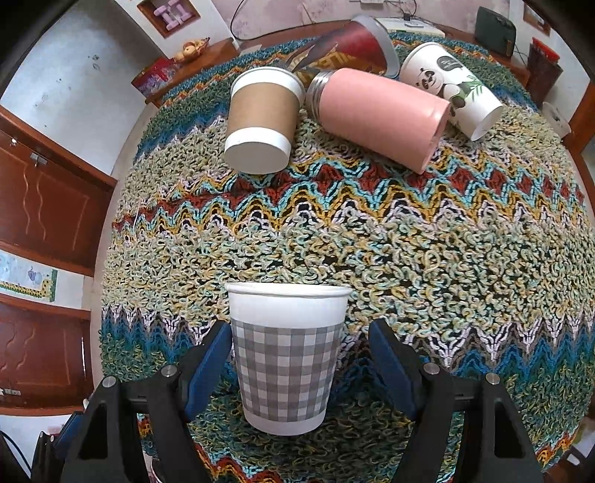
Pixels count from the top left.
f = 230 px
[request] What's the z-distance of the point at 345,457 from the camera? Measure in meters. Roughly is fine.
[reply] Approx. 0.13 meters.
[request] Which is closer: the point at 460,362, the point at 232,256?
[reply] The point at 460,362.
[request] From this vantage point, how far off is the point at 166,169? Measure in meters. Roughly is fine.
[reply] Approx. 0.25 meters.
